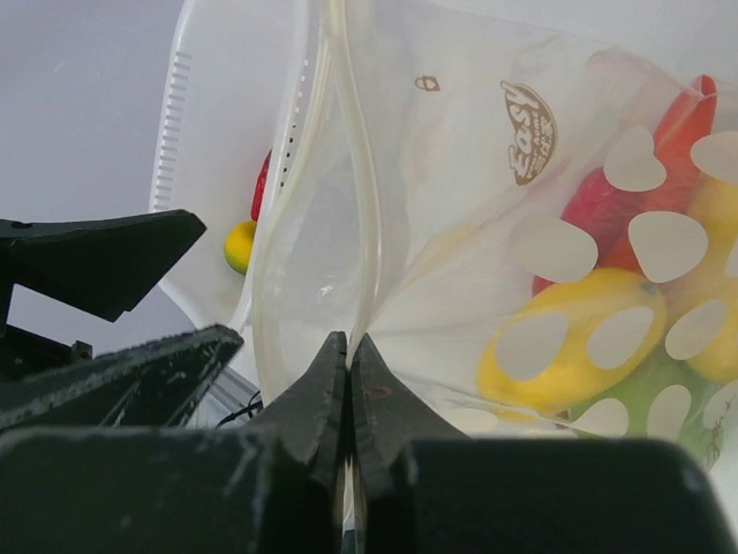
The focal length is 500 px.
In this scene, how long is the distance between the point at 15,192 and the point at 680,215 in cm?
68.9

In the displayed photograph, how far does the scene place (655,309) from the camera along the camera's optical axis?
275 millimetres

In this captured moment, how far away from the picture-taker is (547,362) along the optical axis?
27.6 centimetres

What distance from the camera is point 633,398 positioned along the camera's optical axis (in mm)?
280

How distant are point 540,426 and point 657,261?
0.109 metres

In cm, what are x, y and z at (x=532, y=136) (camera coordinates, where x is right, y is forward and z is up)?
(9.9, 31.4, 8.7)

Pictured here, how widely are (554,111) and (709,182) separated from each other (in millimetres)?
95

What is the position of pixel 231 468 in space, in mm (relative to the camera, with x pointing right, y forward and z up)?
(-9, 33, -13)

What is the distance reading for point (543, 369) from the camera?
0.907 feet

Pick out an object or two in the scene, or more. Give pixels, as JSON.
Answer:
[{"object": "zipper strip", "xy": [364, 173]}]

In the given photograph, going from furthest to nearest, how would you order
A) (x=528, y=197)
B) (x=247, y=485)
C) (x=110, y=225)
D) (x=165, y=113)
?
(x=165, y=113)
(x=528, y=197)
(x=110, y=225)
(x=247, y=485)

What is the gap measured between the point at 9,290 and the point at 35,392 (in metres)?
0.100

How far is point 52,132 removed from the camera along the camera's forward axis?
0.603 meters

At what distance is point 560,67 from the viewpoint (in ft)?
1.071

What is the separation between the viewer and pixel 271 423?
8.1cm

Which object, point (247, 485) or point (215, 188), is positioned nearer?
point (247, 485)

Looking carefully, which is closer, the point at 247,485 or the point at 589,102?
the point at 247,485

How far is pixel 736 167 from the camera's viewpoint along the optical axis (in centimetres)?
26.9
